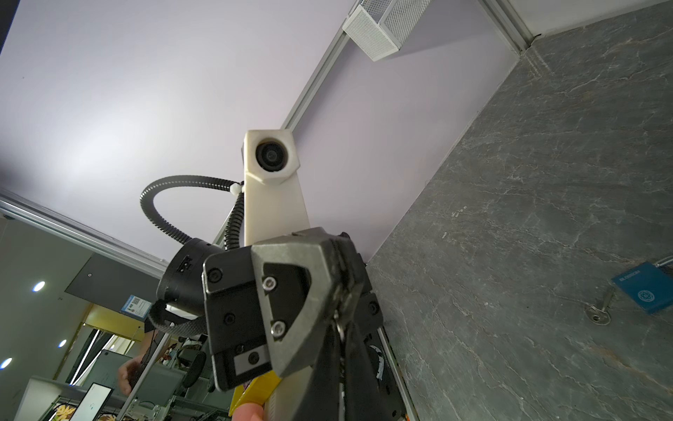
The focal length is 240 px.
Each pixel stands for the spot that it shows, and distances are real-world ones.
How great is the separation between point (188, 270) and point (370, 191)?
1.776 ft

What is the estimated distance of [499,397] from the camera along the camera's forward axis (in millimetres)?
299

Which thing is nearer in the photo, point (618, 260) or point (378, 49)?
point (618, 260)

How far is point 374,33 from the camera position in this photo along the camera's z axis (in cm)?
45.4

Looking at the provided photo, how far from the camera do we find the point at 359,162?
0.658 metres

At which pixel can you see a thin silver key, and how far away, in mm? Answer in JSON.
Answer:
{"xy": [598, 316], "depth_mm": 262}

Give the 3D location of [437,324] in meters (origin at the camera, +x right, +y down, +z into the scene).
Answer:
(0.172, 0.202, 0.419)

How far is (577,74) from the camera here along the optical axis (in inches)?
16.99

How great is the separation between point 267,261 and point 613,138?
1.602ft

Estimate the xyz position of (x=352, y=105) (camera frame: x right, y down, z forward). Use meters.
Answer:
(0.032, -0.235, 0.613)

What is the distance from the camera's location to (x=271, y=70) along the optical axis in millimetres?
566

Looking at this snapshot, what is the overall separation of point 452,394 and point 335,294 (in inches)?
15.42

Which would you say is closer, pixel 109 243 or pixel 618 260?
pixel 618 260

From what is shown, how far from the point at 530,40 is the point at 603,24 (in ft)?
0.603

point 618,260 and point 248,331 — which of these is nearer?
point 248,331

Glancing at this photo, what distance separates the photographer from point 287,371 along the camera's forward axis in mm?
101

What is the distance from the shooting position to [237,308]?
0.438 feet

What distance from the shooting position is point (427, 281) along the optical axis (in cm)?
48.4
